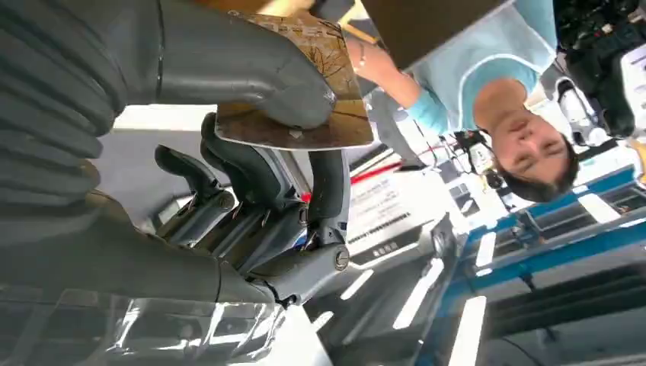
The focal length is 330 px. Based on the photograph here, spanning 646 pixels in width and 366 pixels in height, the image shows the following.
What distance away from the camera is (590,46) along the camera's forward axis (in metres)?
1.627

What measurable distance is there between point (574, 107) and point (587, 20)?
1.349 feet

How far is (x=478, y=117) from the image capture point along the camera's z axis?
88.9cm

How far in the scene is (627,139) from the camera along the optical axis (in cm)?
162.4

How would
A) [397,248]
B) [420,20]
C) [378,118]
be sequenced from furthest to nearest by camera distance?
[397,248] > [378,118] > [420,20]

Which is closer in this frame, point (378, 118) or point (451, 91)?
point (451, 91)

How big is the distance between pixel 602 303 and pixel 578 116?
211.1 cm

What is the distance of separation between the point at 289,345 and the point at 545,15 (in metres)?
3.634

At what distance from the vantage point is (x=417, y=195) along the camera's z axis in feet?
23.996

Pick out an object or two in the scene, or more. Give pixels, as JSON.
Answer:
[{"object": "brown patterned card", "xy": [346, 122]}]

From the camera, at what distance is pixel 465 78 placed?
2.831 ft

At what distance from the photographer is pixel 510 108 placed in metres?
0.831

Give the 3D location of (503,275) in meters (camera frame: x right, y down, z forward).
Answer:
(2.290, 1.140, 4.149)

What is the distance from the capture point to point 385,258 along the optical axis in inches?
297.96

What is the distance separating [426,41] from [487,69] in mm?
729

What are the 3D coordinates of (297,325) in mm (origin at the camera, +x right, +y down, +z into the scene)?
(-301, 1630, 3819)

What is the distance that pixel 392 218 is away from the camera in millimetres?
7485

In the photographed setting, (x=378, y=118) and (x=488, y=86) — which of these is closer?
(x=488, y=86)
